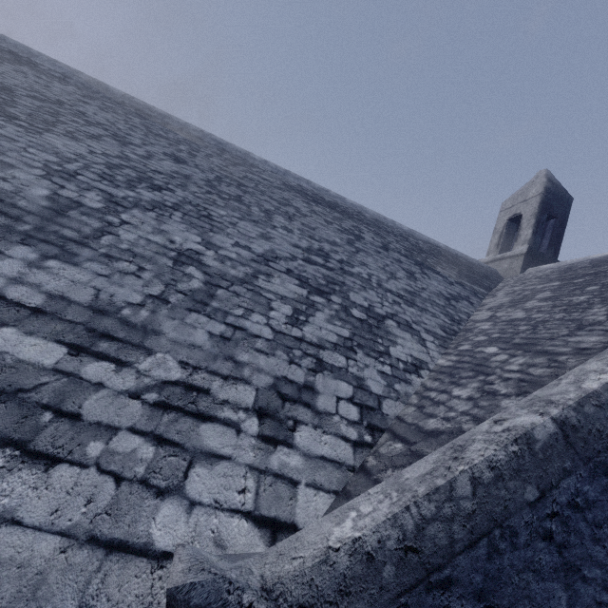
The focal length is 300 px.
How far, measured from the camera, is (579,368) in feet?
7.98

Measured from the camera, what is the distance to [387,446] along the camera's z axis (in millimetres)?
2850

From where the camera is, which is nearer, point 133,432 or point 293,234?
point 133,432

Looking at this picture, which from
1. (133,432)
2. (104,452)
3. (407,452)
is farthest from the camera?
(407,452)

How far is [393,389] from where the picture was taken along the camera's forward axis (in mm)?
3662

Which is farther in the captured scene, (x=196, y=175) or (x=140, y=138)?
(x=140, y=138)

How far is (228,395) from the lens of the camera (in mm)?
2721

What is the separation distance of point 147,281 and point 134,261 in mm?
360

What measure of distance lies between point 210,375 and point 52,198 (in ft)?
10.2

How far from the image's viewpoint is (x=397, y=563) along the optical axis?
5.25ft

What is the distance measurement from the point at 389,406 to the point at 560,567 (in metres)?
1.75

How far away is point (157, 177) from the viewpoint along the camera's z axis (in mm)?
5246

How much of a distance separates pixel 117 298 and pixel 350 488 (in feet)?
9.08

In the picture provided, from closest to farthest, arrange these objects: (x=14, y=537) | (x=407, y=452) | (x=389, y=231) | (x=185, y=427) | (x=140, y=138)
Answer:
(x=14, y=537) → (x=185, y=427) → (x=407, y=452) → (x=140, y=138) → (x=389, y=231)

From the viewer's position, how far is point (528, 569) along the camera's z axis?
178 centimetres

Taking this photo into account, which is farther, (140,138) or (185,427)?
(140,138)

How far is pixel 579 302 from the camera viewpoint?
4551 millimetres

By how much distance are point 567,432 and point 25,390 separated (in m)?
3.67

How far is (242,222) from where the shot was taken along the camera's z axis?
17.1 ft

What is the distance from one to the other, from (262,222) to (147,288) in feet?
9.10

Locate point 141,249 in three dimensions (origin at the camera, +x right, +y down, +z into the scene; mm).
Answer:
(-1974, -662, 3684)

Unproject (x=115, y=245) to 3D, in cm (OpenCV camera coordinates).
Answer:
(-221, -68, 355)

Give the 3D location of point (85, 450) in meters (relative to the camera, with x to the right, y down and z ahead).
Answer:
(-1.45, 0.97, 2.01)
